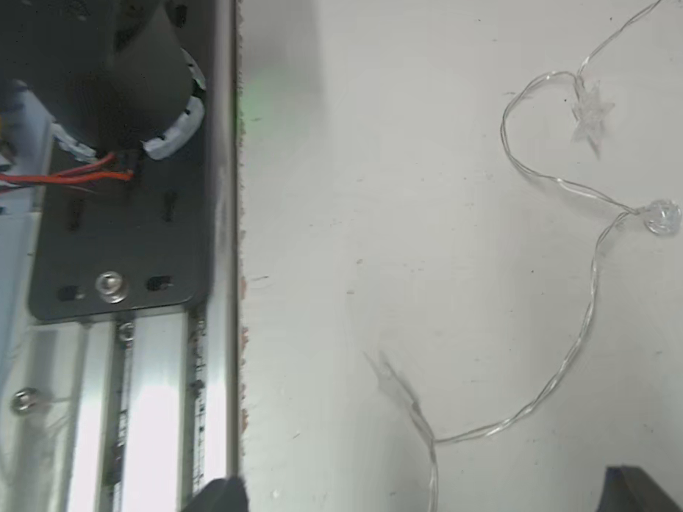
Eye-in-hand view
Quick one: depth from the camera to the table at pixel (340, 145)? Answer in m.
0.250
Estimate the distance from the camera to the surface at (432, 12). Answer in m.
0.281
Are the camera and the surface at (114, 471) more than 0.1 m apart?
Yes.
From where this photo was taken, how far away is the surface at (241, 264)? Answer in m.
0.228
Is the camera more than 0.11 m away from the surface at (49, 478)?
Yes.
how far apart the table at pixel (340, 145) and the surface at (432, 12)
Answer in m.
0.104
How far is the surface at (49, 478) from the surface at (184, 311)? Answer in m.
0.070
